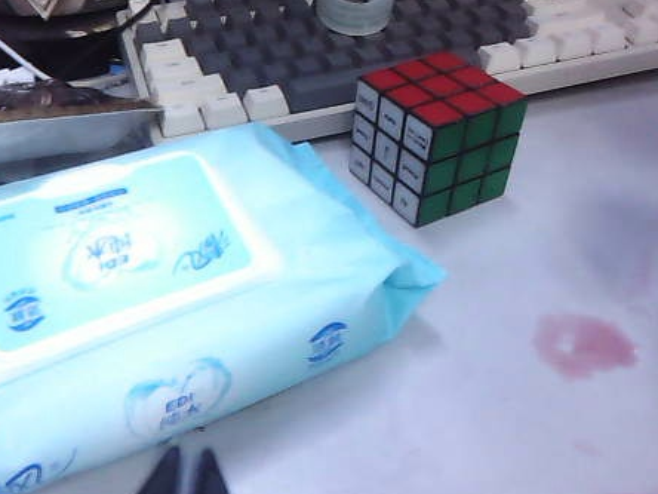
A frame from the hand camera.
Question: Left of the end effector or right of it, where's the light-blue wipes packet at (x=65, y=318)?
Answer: Left

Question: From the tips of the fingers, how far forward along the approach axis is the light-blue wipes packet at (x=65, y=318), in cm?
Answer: 9.8 cm

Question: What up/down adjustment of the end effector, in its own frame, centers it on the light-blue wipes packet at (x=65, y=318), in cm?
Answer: Down 5.9 cm

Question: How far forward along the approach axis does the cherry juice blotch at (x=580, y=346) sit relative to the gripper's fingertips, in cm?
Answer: 13.7 cm

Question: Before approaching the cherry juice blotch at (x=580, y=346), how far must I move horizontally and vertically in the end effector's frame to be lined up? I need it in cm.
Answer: Right 13.4 cm / down 10.3 cm

